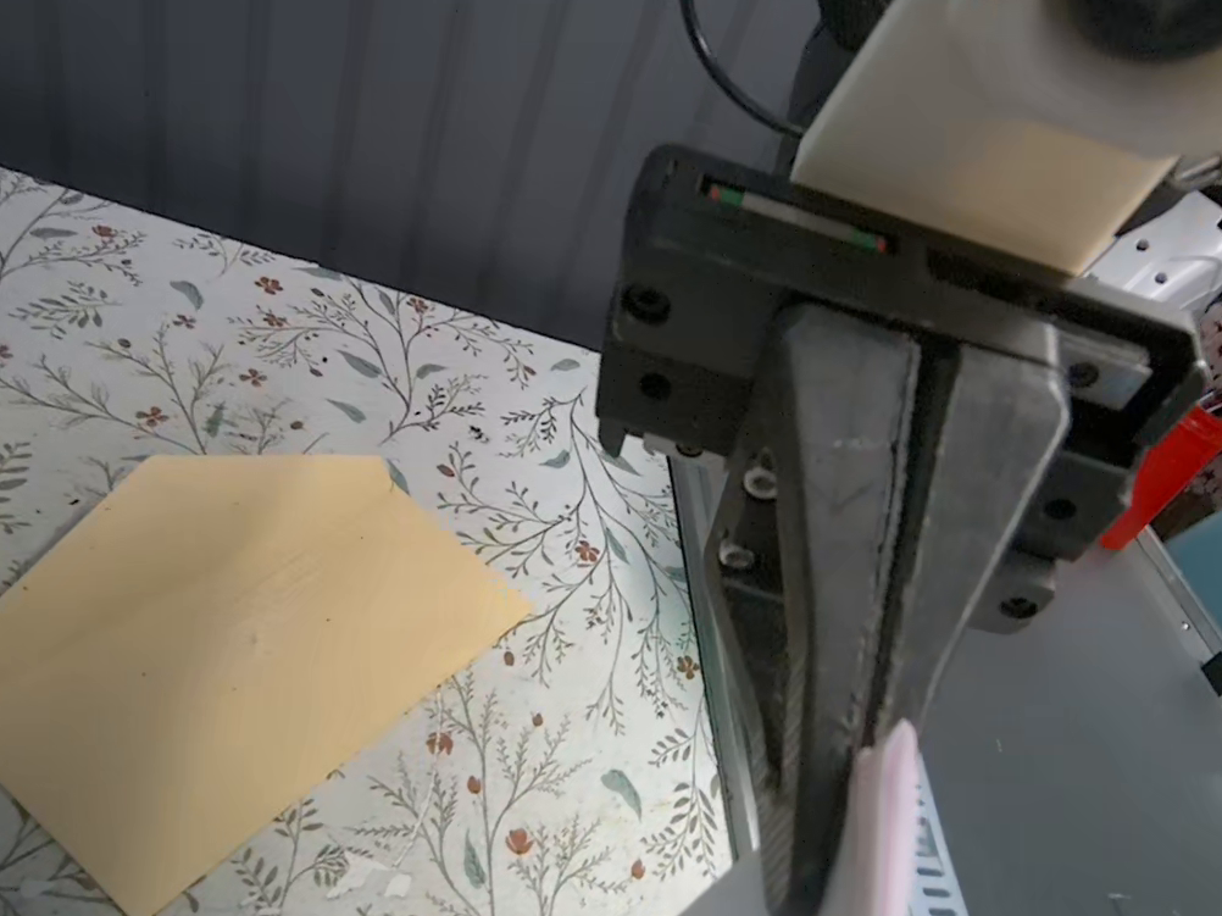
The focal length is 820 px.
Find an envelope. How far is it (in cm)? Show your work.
Position in the image: (226, 670)
Edge pixels: (36, 820), (395, 482)
Apparent span = sqrt((395 - 36)^2 + (820 - 482)^2) = 493 px
Actual span ≈ 22.0 cm
Depth = focal length * actual span / apparent span = 820 * 22.0 / 493 = 36.6 cm
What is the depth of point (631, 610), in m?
0.49
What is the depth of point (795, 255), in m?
0.13
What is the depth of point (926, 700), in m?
0.11
